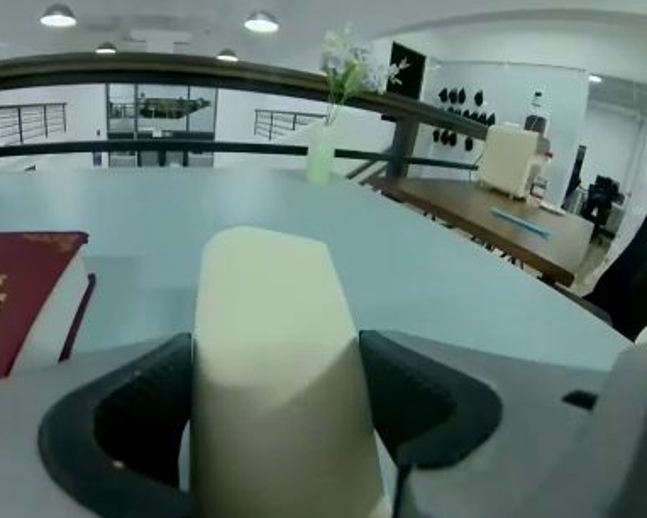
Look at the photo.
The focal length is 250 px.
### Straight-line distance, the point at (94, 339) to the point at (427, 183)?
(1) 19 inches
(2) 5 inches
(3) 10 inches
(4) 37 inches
4

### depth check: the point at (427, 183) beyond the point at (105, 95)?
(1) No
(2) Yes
1

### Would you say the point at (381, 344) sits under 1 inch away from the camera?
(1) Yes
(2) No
2

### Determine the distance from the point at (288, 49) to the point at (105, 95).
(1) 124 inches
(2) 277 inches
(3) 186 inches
3

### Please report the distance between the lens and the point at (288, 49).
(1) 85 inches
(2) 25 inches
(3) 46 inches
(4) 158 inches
4

